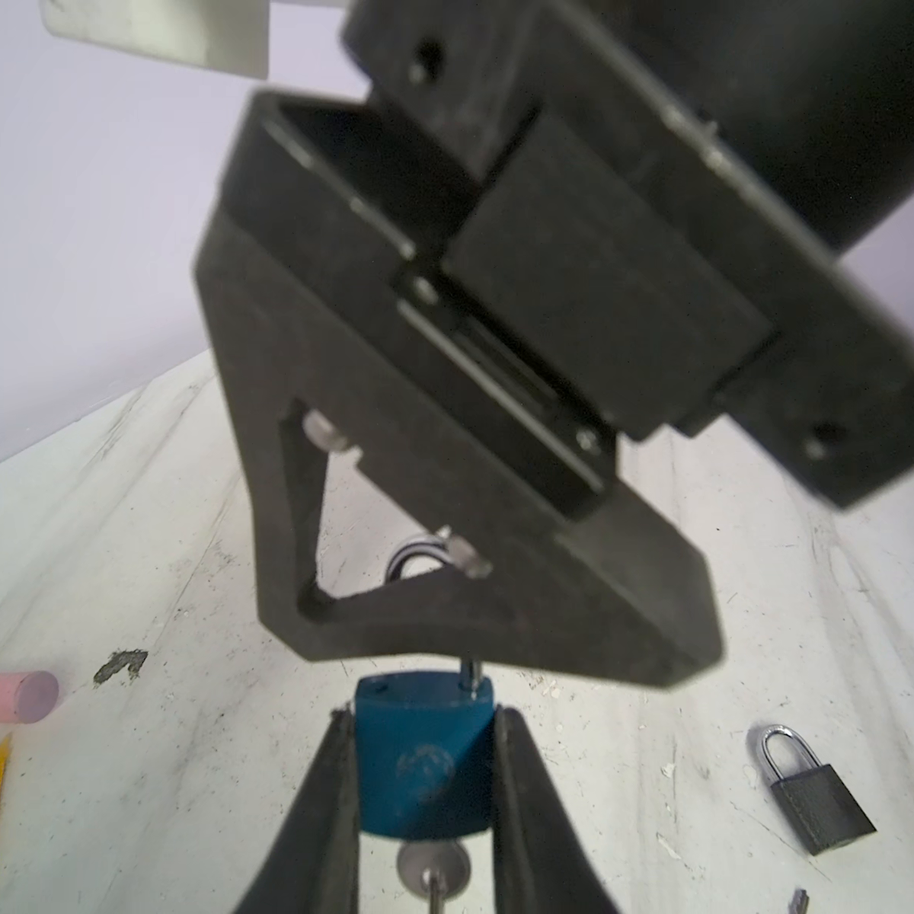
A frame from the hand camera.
(1) Want the boxy brass padlock at x=820, y=807 farther from the image centre? Push it from which side, left or right? Answer in JSON.
Solution: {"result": "left"}
(2) If the column index for the boxy brass padlock at x=820, y=807 were accidentally copied from the blue padlock at x=424, y=721, would it be too small or too large, with columns numbered left to right? Answer in JSON.
Solution: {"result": "too small"}
